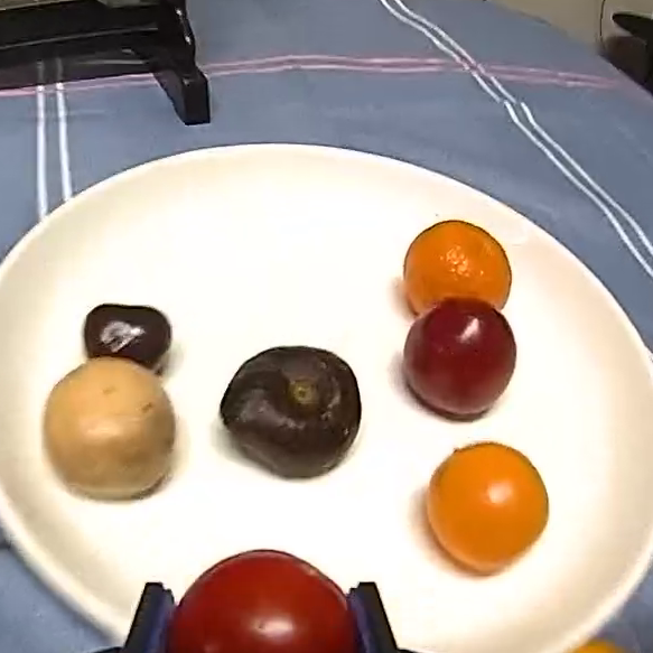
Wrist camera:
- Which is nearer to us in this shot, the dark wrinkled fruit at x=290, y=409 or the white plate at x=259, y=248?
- The dark wrinkled fruit
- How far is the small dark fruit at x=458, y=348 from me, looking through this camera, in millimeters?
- 229 millimeters
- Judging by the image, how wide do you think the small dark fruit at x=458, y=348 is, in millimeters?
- 40 millimeters
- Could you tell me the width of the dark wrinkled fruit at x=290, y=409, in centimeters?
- 4.4 centimeters
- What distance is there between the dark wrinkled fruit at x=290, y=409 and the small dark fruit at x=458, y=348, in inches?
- 2.5 inches
